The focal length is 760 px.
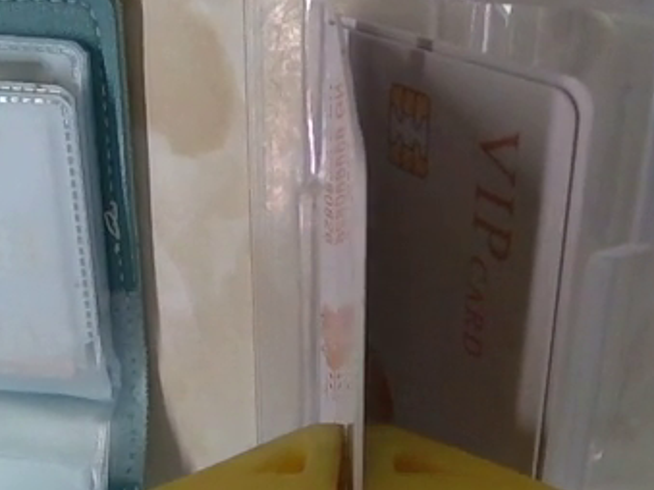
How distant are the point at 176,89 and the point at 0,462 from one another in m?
0.082

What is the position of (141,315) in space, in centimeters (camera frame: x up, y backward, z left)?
(-1.3, -15.1, 3.6)

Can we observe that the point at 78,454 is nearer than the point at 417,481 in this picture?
No

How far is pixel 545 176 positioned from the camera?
0.077 metres

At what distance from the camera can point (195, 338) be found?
153 mm

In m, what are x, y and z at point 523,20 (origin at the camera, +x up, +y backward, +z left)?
(0.036, -0.118, -0.032)

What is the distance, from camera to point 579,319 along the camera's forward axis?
0.139m

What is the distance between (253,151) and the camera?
0.134 metres

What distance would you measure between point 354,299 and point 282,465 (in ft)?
0.062

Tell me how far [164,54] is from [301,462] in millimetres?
77

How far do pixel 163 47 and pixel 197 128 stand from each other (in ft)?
0.050

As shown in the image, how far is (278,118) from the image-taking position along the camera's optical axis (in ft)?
0.430

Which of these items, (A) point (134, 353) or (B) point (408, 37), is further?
(A) point (134, 353)

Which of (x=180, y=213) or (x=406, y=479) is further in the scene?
(x=180, y=213)

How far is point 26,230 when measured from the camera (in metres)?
0.135

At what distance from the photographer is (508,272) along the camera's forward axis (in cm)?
8.5

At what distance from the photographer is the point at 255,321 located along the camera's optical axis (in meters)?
0.149

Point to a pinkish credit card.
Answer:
[332,263]
